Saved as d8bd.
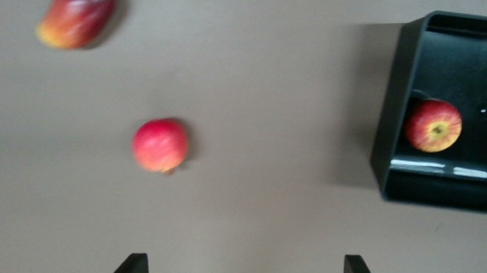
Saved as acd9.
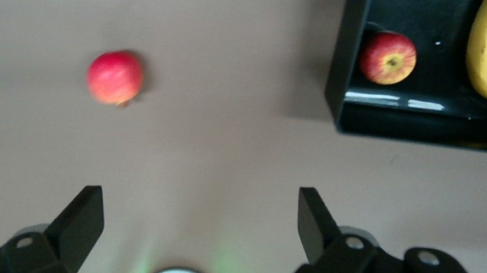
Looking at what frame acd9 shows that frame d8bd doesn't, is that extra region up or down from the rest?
down
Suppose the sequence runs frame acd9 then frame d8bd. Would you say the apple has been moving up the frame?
no
